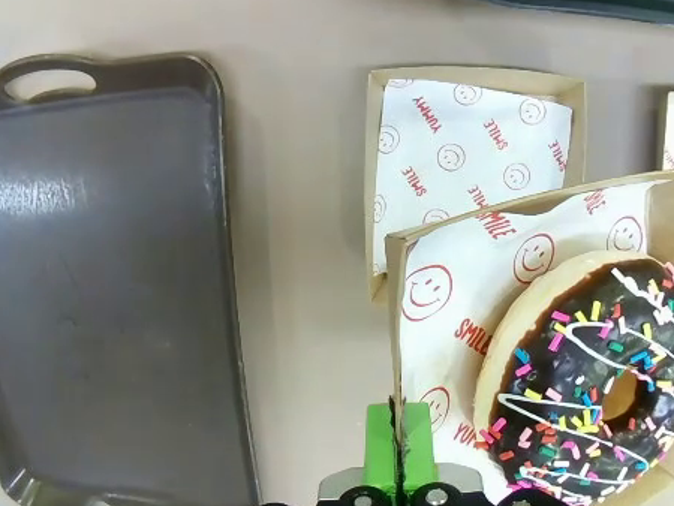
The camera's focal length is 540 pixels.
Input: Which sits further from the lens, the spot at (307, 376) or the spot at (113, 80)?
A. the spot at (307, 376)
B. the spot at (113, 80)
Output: A
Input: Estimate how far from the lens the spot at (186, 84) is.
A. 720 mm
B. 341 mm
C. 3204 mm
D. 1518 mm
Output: B
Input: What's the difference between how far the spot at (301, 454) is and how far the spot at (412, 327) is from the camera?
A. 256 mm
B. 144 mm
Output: A
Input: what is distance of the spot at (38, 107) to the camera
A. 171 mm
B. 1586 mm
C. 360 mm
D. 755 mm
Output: C
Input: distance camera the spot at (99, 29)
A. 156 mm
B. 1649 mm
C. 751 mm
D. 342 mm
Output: D
